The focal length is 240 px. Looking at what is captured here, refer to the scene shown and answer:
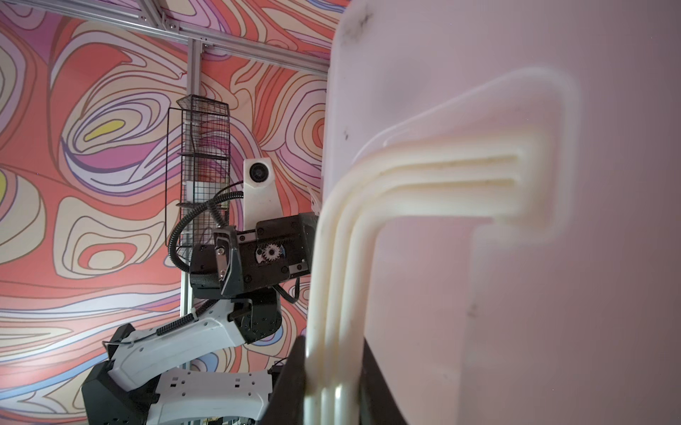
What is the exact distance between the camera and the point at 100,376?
306 millimetres

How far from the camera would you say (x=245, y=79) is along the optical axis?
711mm

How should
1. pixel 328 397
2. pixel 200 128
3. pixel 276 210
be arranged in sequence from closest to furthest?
1. pixel 328 397
2. pixel 276 210
3. pixel 200 128

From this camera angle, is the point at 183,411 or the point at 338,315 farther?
the point at 183,411

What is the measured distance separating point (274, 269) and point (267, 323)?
0.395 feet

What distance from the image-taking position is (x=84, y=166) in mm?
617

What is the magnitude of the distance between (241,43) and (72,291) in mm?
782

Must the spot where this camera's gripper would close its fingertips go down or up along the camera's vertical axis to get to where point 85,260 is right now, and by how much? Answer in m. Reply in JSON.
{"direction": "down", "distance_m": 0.072}

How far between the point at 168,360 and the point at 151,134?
0.57 meters

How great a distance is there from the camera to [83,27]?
0.59m

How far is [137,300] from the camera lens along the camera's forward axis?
2.226 feet

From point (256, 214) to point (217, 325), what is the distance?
0.17 meters

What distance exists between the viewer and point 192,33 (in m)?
0.64

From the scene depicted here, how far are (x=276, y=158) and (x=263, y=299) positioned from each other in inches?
19.83

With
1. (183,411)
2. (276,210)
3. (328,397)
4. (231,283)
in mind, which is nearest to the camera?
(328,397)

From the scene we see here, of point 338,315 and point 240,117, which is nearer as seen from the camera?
point 338,315

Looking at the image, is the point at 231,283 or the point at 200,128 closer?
the point at 231,283

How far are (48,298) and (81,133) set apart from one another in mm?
413

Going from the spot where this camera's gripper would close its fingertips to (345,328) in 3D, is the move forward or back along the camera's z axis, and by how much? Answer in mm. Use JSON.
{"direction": "back", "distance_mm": 23}

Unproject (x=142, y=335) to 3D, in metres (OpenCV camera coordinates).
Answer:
(-0.269, 0.169, 0.347)

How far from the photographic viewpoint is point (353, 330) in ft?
0.23

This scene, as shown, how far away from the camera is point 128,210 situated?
2.143 feet

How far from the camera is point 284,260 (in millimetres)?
273

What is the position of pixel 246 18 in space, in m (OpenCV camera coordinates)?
(-0.202, -0.455, 0.597)

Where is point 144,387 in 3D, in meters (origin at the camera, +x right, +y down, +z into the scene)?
(-0.263, 0.238, 0.342)

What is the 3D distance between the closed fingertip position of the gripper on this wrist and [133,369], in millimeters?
379

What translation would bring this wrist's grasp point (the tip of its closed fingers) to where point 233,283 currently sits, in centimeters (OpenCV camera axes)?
(-9.1, 1.6, 13.9)
